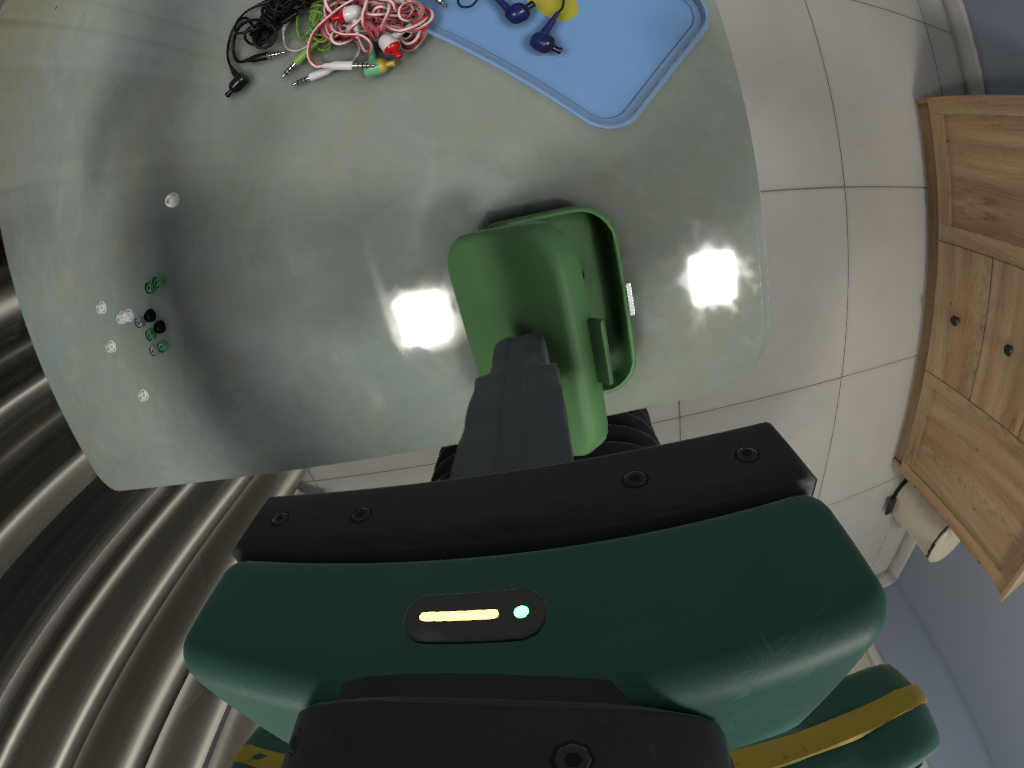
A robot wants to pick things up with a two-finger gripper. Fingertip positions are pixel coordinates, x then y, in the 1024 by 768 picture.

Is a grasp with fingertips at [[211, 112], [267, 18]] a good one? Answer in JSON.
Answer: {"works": false, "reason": "slips"}

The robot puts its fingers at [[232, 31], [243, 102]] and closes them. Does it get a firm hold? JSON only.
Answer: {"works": true}

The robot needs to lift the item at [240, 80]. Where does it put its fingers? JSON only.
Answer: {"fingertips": [[231, 116], [246, 16]]}

